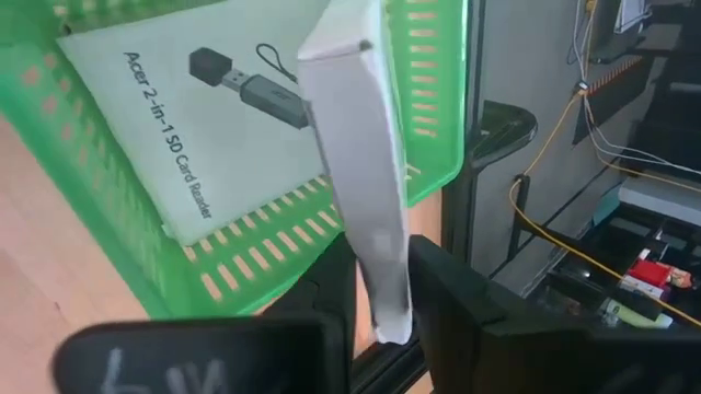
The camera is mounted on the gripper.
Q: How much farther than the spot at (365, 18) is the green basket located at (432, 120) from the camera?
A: 11.4 cm farther.
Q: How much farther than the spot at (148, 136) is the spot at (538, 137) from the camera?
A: 222.4 cm farther.
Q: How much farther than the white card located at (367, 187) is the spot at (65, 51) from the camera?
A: 3.3 cm farther.
